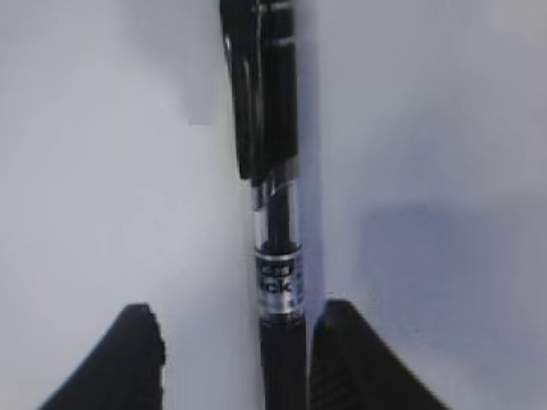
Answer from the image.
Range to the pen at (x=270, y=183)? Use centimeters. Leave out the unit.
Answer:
16.8
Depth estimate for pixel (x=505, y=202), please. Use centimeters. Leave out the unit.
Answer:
17.9
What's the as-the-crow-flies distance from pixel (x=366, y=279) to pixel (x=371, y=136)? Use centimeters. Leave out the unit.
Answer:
3.7
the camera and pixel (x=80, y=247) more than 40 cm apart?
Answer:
no
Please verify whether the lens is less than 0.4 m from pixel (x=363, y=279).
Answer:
yes
